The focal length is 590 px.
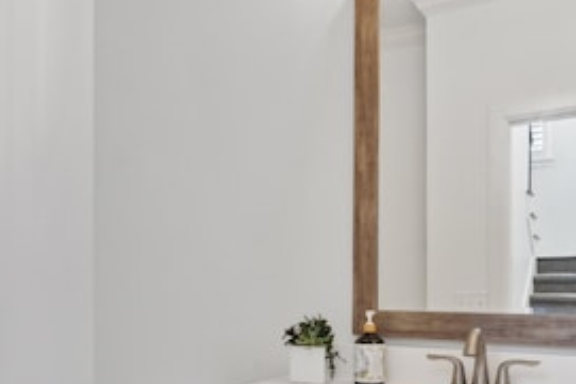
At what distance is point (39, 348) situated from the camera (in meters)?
2.04

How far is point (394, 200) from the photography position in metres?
1.64

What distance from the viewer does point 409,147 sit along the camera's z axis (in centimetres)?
164

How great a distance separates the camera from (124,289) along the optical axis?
2.17 metres

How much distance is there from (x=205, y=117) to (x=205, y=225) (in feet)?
1.20

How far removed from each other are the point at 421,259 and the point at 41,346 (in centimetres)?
137

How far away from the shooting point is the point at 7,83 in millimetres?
2086

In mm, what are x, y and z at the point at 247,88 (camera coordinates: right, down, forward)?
(-130, -319, 1983)

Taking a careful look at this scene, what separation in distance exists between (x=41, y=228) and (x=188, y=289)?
0.58 m

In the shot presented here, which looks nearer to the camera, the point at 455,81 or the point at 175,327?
the point at 455,81

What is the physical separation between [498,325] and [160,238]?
120 cm

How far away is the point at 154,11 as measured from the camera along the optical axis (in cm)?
226

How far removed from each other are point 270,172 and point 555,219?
33.4 inches

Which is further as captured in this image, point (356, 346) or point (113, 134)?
point (113, 134)

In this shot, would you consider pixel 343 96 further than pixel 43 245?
No

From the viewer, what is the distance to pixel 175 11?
7.23ft

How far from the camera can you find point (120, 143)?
7.46ft

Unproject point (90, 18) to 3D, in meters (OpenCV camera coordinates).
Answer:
(-0.76, -0.65, 2.42)

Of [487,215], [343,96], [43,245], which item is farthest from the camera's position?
[43,245]

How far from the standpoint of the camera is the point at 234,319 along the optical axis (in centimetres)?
189

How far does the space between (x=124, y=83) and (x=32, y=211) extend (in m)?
0.58

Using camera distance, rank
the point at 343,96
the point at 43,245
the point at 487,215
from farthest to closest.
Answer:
the point at 43,245 > the point at 343,96 > the point at 487,215

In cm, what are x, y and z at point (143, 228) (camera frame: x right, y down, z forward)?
(-53, 14, 216)
